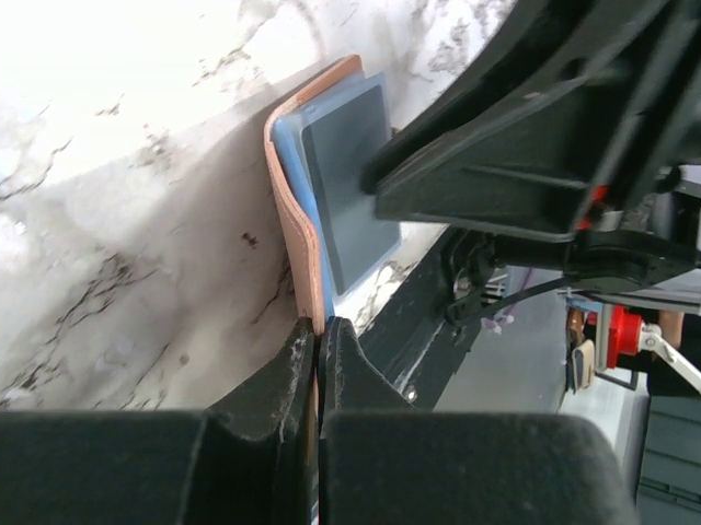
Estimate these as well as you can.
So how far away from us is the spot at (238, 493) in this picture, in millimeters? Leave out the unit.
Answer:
44
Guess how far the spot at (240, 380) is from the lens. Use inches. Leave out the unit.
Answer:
7.8
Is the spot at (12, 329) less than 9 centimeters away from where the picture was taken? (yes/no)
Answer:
No
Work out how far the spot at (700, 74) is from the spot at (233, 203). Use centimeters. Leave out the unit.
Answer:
16.8
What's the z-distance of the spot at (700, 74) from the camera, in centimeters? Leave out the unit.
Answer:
15.6
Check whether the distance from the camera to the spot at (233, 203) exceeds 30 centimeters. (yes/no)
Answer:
No
